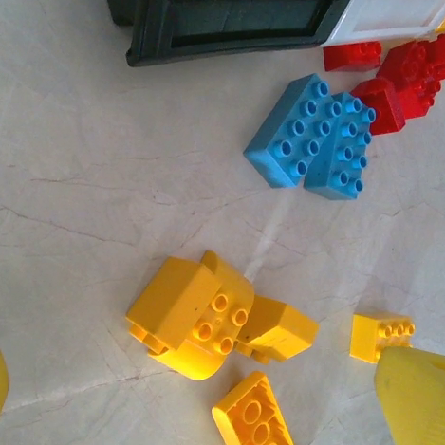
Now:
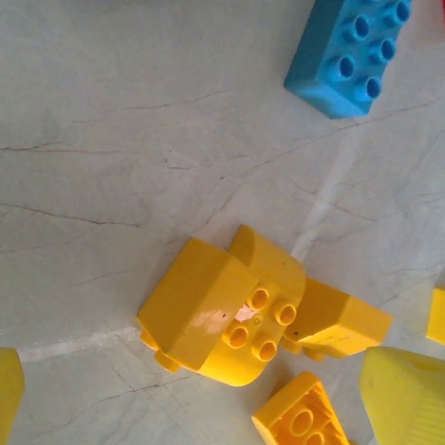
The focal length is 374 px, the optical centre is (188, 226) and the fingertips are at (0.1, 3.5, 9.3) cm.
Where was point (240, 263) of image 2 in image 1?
[208, 270]
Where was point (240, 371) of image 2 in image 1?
[205, 362]
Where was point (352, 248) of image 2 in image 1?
[289, 275]
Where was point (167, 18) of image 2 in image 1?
[161, 99]
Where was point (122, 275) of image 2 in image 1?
[117, 281]
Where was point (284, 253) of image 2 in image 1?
[238, 273]
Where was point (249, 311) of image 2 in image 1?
[213, 311]
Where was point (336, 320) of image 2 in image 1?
[277, 322]
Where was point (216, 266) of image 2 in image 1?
[191, 270]
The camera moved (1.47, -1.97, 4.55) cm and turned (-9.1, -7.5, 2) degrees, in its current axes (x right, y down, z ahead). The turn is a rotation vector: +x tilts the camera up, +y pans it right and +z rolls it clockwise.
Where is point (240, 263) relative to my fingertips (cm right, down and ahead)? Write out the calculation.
Match in image 1: (208, 270)
Lens distortion: small
Without the rotation = (208, 270) rotated by (9.1, 7.5, -2) degrees = (258, 209)
Disparity in y = 209 - 263 = -54 px
Pixels from centre = 209 - 226 = -17 px
Depth = (focal length * move down - pixels from centre * move ahead) / disparity = (374 * (-1.97) - (-17) * 4.55) / (-54) = (-736.78 - (-77.35)) / (-54) = -659.43 / (-54) = 12.2 cm
Right of the camera = (x - centre x) * depth / focal length = (240 - 188) * 12.2 / 374 = 1.7 cm
Down from the camera = (y - centre y) * depth / focal length = (263 - 226) * 12.2 / 374 = 1.2 cm
From the fingertips = (right, down, depth) - fingertips = (1.7, 1.2, 12.2) - (0.1, 3.5, 9.3) = (1.6, -2.3, 2.9) cm
Is that point where the fingertips would close? no
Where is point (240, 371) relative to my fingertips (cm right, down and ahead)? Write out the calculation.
Match in image 1: (205, 362)
Lens distortion: small
Without the rotation = (205, 362) rotated by (9.1, 7.5, -2) degrees = (257, 298)
Disparity in y = 298 - 371 = -73 px
Pixels from centre = 298 - 226 = 72 px
Depth = (focal length * move down - pixels from centre * move ahead) / disparity = (374 * (-1.97) - 72 * 4.55) / (-73) = (-736.78 - 327.6) / (-73) = -1064.38 / (-73) = 14.6 cm
Right of the camera = (x - centre x) * depth / focal length = (240 - 188) * 14.6 / 374 = 2.0 cm
Down from the camera = (y - centre y) * depth / focal length = (371 - 226) * 14.6 / 374 = 5.7 cm
From the fingertips = (right, down, depth) - fingertips = (2.0, 5.7, 14.6) - (0.1, 3.5, 9.3) = (1.9, 2.2, 5.3) cm
Is that point where the fingertips would close? no
